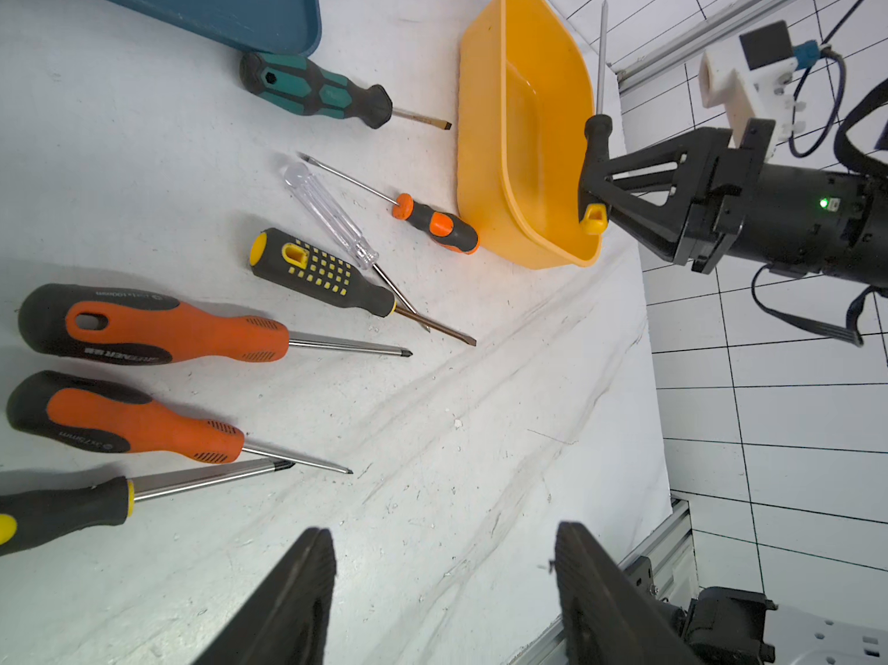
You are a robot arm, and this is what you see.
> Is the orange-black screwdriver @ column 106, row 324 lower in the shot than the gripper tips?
No.
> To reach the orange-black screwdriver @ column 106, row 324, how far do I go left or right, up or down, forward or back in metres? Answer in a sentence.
Reaching the orange-black screwdriver @ column 106, row 324 means the fingers travel 0.13 m to the left, 0.02 m up and 0.07 m forward.
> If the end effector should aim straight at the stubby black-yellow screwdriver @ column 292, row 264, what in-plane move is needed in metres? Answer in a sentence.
The sideways and vertical offset from the gripper's axis to the stubby black-yellow screwdriver @ column 292, row 264 is 0.08 m to the left and 0.02 m up.
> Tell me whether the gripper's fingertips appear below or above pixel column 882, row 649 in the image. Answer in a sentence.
In the image, the gripper's fingertips are above pixel column 882, row 649.
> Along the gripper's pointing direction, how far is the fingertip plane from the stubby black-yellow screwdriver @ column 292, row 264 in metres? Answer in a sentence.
The forward distance from the fingertips along the gripper's pointing direction to the stubby black-yellow screwdriver @ column 292, row 264 is 0.14 m.
